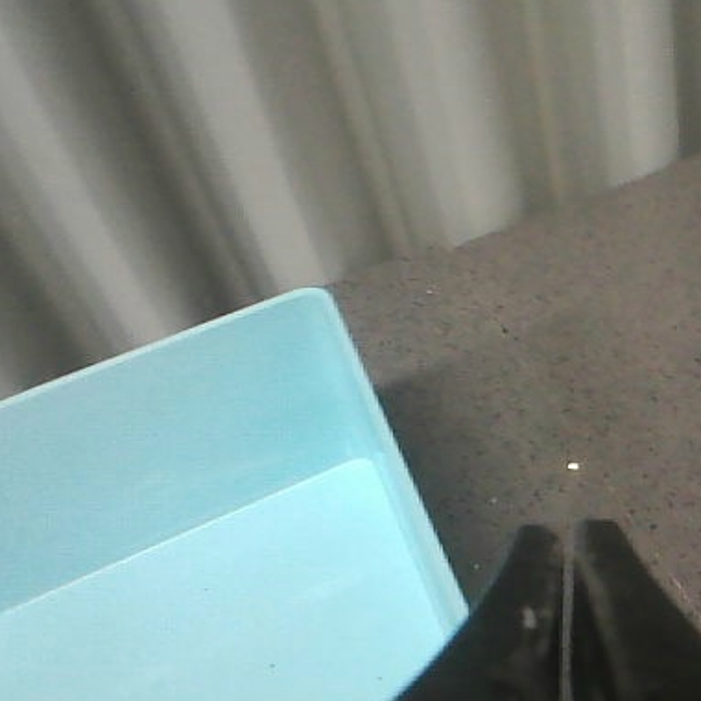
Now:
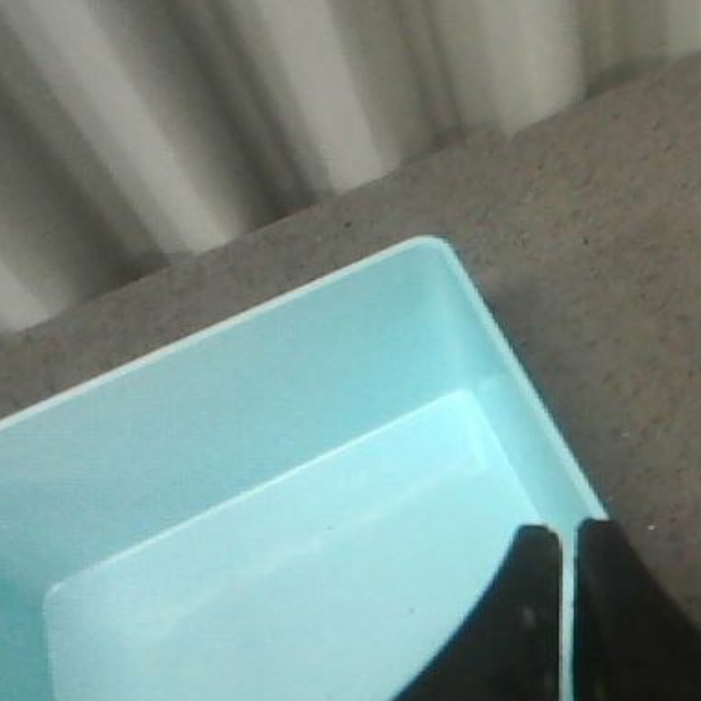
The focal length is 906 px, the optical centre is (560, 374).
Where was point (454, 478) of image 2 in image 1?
[338, 535]
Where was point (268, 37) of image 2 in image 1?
[215, 149]
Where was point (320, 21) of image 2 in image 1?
[259, 131]
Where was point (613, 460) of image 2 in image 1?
[501, 517]
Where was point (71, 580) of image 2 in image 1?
out of view
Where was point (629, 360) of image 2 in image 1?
[531, 428]
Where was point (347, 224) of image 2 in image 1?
hidden
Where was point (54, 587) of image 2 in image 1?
out of view
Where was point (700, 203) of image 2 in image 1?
[617, 297]
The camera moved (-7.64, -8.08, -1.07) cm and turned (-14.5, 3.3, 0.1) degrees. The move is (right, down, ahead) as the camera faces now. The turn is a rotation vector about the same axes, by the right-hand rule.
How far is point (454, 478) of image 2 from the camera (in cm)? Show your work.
Same point in image 1: (338, 535)
Lens distortion: small
With the camera's turn undone = (338, 535) rotated by (14.5, -3.3, -0.1) degrees = (285, 305)
Disparity in y = 305 - 478 = -173 px
Pixels from centre = 305 - 374 = -69 px
Depth = (focal length * move down - pixels from centre * move ahead) / disparity = (906 * (-8.08) - (-69) * (-1.07)) / (-173) = (-7320.48 - 73.83) / (-173) = -7394.31 / (-173) = 42.7 cm
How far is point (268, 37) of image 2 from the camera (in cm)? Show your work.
Same point in image 1: (215, 149)
Lens distortion: small
With the camera's turn undone = (215, 149) rotated by (14.5, -3.3, -0.1) degrees = (113, -126)
Disparity in y = -126 - 37 = -163 px
Pixels from centre = -126 - 374 = -500 px
Depth = (focal length * move down - pixels from centre * move ahead) / disparity = (906 * (-8.08) - (-500) * (-1.07)) / (-163) = (-7320.48 - 535) / (-163) = -7855.48 / (-163) = 48.2 cm
